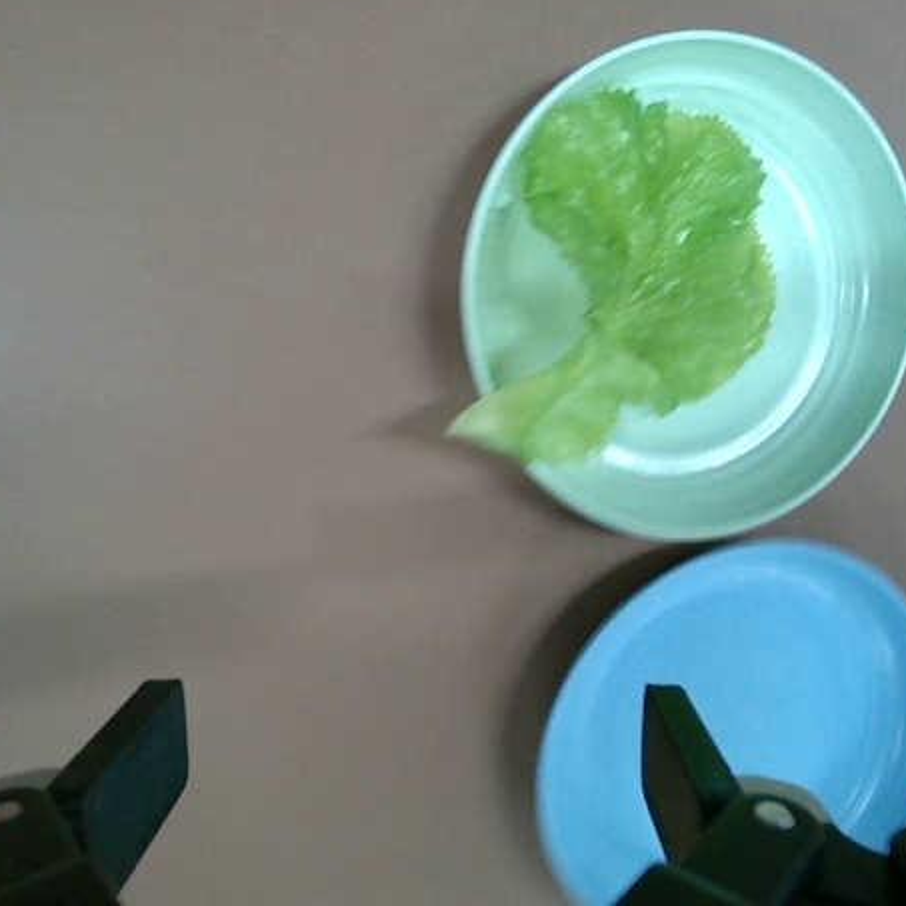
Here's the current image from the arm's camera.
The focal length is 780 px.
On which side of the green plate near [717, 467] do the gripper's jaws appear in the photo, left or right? Left
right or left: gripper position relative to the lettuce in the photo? Left
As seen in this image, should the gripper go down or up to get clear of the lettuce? Down
